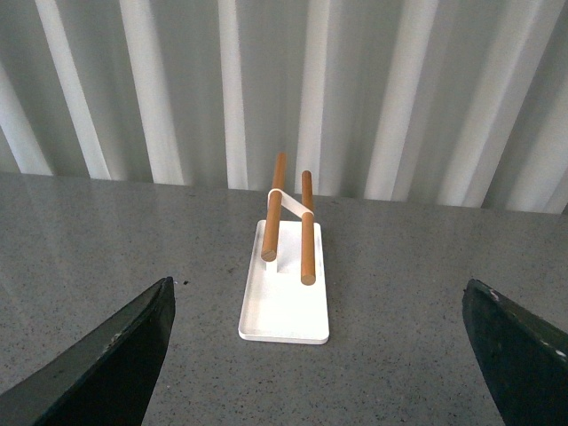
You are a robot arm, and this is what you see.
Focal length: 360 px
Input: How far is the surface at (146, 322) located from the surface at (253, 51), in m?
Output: 0.580 m.
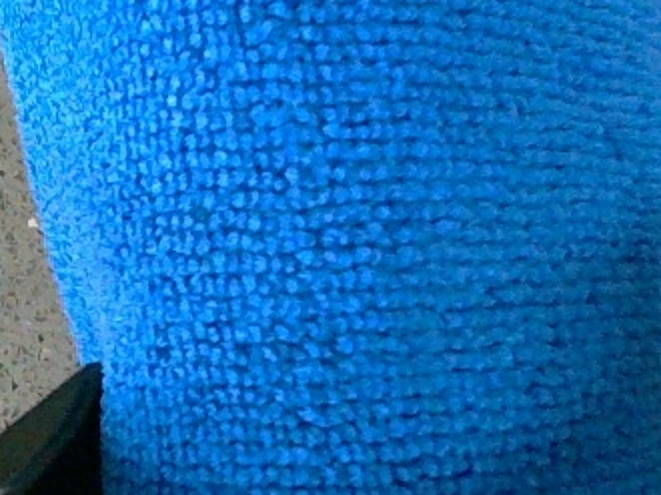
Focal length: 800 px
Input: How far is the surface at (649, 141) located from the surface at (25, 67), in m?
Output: 0.077 m.
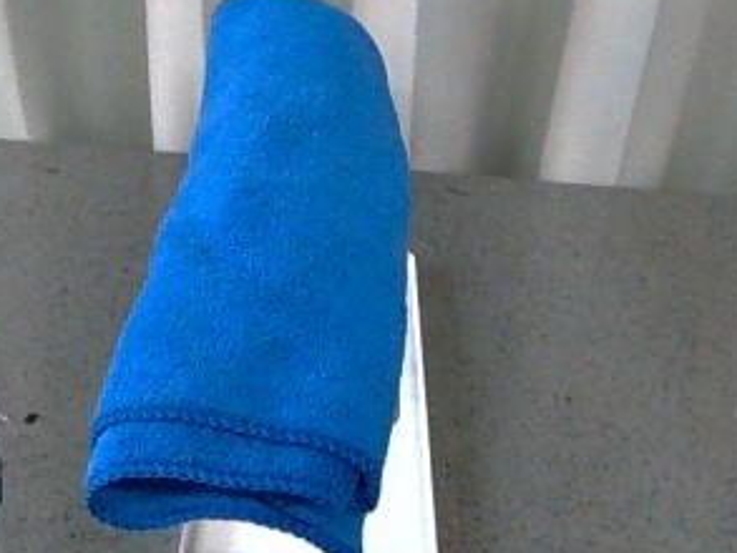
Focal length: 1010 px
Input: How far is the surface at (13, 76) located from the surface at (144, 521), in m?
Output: 0.483 m.
